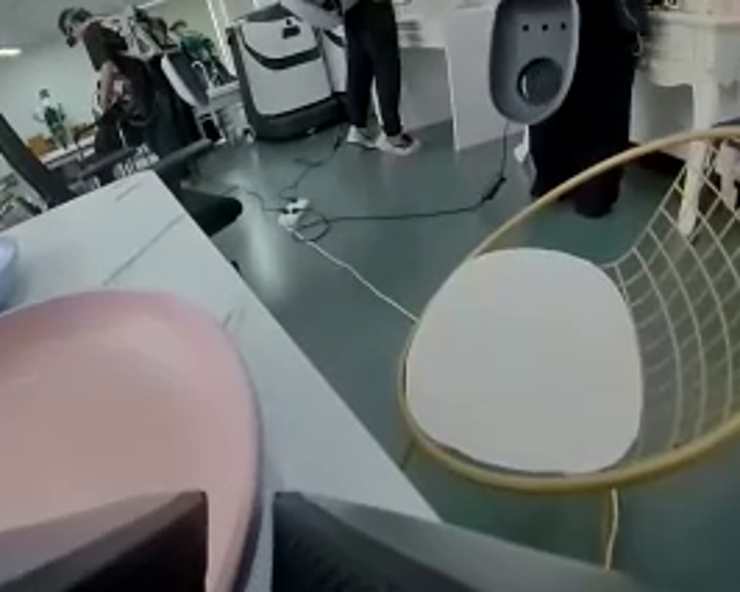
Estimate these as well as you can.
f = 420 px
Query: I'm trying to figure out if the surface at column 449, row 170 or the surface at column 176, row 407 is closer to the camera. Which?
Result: The surface at column 176, row 407.
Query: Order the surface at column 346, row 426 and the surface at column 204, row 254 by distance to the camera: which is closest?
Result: The surface at column 346, row 426.
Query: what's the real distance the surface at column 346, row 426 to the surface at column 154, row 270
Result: ~20.1 cm.
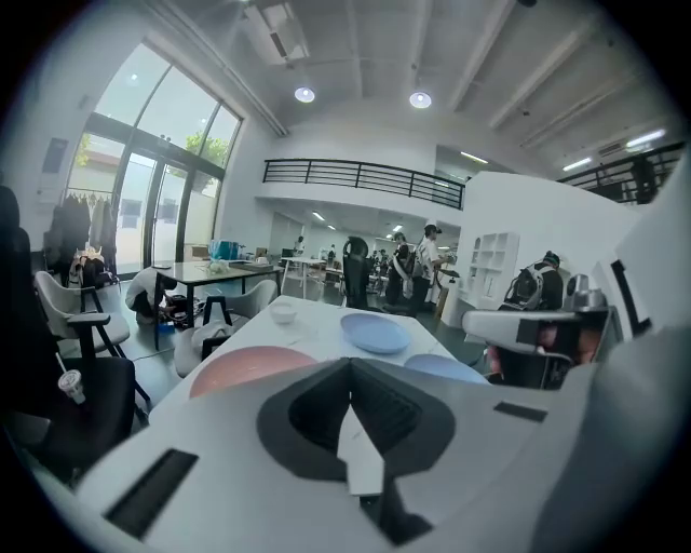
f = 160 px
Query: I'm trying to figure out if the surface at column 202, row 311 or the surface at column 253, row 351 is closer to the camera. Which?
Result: The surface at column 253, row 351.
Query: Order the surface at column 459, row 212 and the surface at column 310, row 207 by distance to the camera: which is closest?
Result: The surface at column 459, row 212.
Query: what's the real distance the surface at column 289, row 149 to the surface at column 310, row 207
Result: ~215.6 cm.
